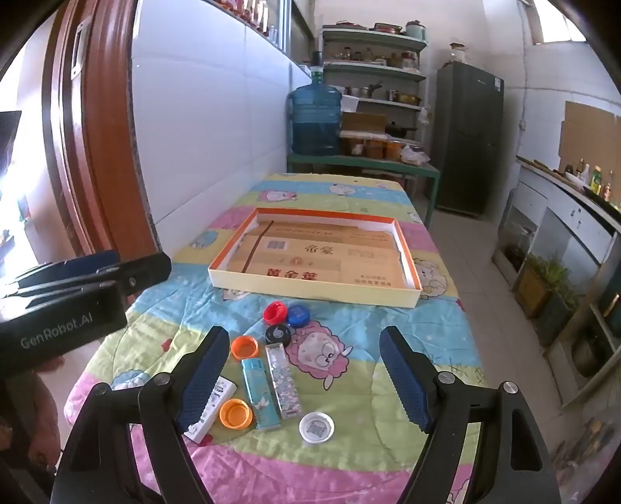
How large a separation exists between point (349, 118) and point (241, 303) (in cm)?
120.7

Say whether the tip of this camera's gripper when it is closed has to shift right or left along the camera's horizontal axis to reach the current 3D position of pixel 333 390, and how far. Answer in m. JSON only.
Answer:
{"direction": "right", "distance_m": 0.026}

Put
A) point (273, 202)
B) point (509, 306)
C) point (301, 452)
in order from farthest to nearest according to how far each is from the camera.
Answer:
point (509, 306) > point (273, 202) > point (301, 452)

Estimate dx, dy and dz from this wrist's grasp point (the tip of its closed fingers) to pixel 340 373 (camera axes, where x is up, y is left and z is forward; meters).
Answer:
(-0.078, -0.034, 0.105)

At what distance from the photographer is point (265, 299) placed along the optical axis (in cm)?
32.1

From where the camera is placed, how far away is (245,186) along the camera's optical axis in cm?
71.1

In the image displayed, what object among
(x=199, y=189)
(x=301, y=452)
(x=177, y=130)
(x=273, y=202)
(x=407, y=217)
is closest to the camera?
(x=301, y=452)

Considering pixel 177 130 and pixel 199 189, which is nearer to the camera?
pixel 177 130

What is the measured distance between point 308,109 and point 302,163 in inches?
12.85

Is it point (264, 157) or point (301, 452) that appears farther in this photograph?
point (264, 157)

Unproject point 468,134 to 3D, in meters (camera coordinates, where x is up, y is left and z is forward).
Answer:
(1.139, -1.407, 1.499)

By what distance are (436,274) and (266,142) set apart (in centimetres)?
76.7

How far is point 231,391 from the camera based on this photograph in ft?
0.68

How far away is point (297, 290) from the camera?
31.8cm

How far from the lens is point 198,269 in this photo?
0.38m

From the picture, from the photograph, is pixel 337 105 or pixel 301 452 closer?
pixel 301 452

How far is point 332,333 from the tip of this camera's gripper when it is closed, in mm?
158

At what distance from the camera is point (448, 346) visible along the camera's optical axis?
0.25 m

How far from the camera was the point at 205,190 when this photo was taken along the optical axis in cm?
49.3

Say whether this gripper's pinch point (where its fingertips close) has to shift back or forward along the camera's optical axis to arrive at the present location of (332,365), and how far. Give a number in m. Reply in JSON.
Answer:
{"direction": "forward", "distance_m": 0.113}

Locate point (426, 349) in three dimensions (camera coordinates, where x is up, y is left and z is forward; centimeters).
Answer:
(-10.2, -14.5, 25.2)

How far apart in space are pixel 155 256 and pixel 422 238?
49.2 centimetres

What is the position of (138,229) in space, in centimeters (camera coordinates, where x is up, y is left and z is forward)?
(5.8, 27.3, 31.7)

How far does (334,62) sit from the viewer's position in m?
1.56

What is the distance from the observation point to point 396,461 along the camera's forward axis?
15.0 cm

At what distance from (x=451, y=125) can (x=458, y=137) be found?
12.8 centimetres

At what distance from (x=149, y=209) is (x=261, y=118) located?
60.0cm
